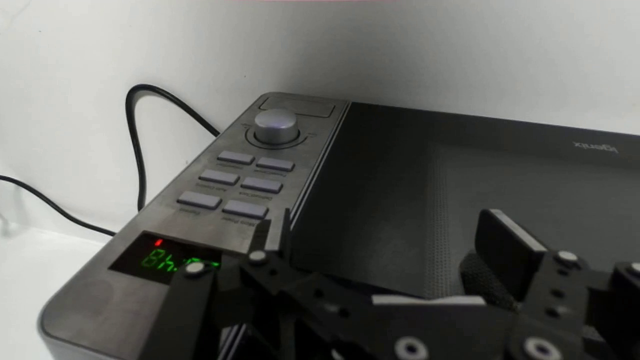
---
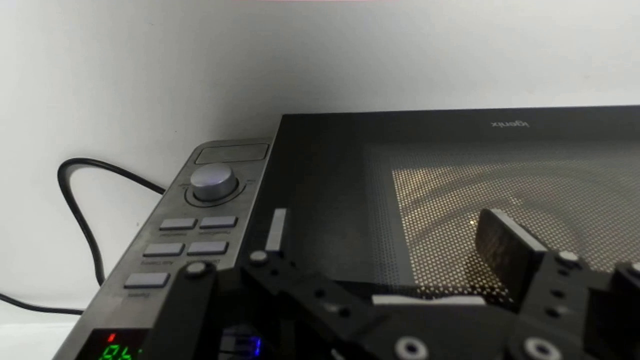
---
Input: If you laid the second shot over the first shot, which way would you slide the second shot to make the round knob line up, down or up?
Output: up
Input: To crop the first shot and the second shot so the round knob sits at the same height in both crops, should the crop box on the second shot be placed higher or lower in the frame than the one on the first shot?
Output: lower
